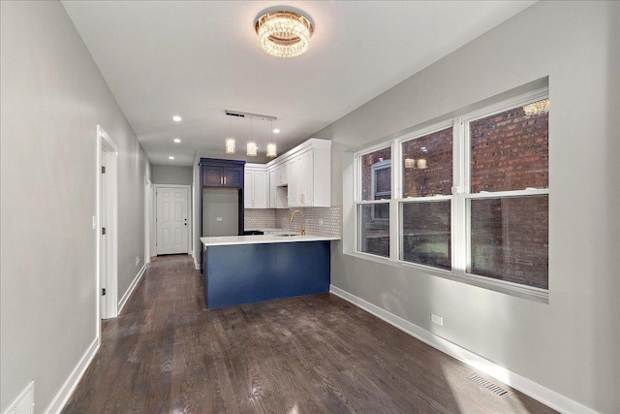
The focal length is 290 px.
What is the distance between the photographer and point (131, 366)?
2418 millimetres

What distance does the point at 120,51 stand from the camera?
8.38ft

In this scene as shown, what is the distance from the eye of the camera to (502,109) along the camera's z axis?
7.77ft

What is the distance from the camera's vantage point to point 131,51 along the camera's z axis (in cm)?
255

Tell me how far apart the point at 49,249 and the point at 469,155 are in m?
3.24

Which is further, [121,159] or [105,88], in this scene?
[121,159]

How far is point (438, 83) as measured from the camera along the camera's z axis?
2.71 metres

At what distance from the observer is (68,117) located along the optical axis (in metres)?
2.07

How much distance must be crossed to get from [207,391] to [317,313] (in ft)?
5.82

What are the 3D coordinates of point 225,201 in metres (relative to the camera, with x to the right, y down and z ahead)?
(-2.16, -0.15, 7.43)

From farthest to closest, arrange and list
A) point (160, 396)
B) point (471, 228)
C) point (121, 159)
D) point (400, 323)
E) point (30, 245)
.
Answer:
point (121, 159) → point (400, 323) → point (471, 228) → point (160, 396) → point (30, 245)

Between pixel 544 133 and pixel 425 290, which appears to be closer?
pixel 544 133

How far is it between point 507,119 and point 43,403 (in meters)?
3.69

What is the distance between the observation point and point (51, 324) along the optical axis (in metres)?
1.80

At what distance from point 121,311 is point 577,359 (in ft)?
14.7

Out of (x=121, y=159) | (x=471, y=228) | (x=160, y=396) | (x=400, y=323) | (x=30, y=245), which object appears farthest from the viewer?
(x=121, y=159)

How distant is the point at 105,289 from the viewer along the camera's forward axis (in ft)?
11.4

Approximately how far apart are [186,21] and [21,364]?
231 cm

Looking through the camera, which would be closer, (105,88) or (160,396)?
(160,396)

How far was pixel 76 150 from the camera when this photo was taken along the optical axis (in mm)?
2223

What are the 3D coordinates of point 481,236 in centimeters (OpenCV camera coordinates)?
(151, 25, 256)

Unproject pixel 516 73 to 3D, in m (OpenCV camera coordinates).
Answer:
(1.48, -0.96, 2.09)

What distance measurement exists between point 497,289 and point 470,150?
1209 millimetres
